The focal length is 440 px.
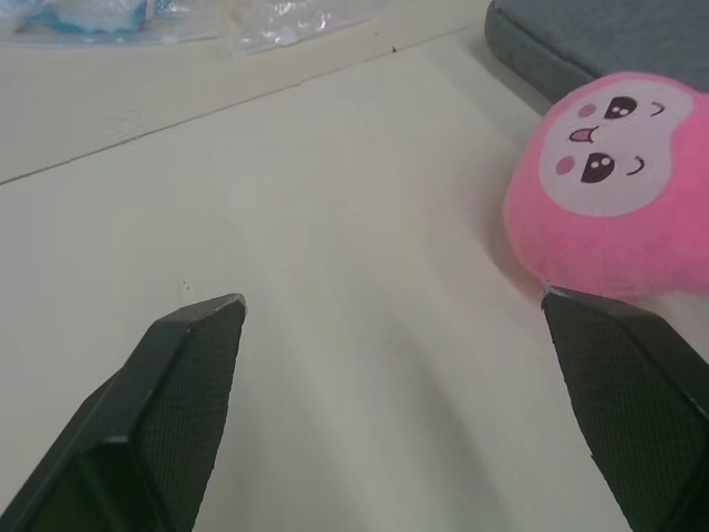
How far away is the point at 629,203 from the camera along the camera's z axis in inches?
6.06

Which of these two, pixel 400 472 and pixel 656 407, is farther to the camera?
pixel 400 472

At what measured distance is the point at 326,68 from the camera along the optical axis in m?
0.33

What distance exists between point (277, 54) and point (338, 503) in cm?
32.2

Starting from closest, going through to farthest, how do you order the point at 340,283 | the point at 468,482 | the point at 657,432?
1. the point at 657,432
2. the point at 468,482
3. the point at 340,283

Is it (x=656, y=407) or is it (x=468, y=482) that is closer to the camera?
(x=656, y=407)

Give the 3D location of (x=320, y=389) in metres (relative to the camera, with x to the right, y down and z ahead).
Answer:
(-0.013, 0.049, 0.171)

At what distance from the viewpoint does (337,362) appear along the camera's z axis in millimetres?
178

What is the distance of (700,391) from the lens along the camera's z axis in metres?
0.06

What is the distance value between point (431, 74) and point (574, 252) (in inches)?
7.79

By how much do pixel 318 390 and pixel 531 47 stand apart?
23.9 cm

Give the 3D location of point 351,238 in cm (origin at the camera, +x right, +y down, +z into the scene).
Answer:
(-0.1, -1.3, 21.7)

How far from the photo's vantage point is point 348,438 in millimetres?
160

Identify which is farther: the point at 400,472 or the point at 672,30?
the point at 672,30

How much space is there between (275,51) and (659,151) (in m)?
0.29

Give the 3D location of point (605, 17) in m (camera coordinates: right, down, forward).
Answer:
(0.152, -0.150, 0.259)

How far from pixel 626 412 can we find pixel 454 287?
12.3cm

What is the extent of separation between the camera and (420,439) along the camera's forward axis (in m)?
0.16

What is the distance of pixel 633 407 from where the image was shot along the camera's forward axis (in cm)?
6.8

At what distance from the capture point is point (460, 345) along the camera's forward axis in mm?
175

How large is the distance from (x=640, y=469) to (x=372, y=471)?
10.2 centimetres

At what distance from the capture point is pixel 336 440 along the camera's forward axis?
0.523 ft

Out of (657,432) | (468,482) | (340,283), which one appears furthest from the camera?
(340,283)
